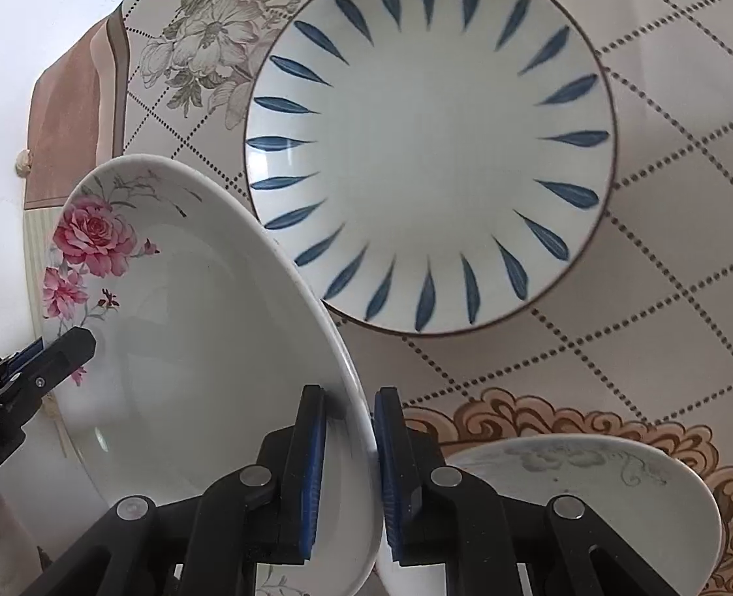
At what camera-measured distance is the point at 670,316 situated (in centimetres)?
14.4

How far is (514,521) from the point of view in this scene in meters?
0.07

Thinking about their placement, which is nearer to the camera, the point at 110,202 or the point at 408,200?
the point at 110,202

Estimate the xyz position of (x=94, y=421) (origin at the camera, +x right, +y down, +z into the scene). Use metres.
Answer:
(-0.157, 0.073, 0.188)

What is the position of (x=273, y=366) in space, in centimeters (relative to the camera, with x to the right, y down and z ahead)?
(-3.3, 2.5, 14.0)

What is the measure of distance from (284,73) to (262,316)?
154 millimetres

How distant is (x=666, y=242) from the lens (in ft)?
0.46

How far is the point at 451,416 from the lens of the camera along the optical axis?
0.21m

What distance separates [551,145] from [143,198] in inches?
6.77

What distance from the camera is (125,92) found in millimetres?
289

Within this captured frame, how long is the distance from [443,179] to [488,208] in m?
0.03

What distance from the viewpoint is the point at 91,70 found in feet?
1.02

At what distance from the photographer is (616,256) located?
152 millimetres

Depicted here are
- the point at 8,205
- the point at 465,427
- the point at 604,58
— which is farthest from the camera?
the point at 8,205

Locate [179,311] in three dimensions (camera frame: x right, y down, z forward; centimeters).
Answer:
(-7.9, 0.6, 15.7)

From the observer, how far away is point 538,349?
0.18 metres

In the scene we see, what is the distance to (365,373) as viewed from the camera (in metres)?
0.23

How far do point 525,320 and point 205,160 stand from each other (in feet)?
0.74

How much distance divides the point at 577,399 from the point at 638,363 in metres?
0.04

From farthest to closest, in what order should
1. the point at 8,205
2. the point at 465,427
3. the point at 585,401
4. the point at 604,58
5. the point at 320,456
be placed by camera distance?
the point at 8,205, the point at 465,427, the point at 585,401, the point at 604,58, the point at 320,456

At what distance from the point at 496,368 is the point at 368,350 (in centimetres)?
7.1

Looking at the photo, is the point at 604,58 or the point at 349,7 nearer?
the point at 604,58
